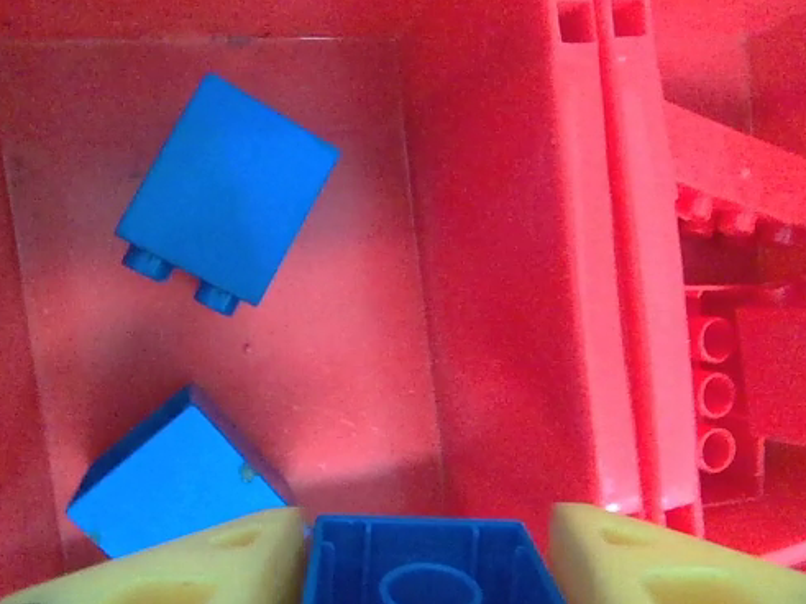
how far till the fingertips are even with the blue lego at <217, 212>
(in mm) A rough figure will do. 57 millimeters
What is the fingertip distance to the smaller blue brick at <184, 475> in mm? A rough figure will do. 62 millimeters
To center the gripper on the blue lego at <217, 212>, go left or right? Left
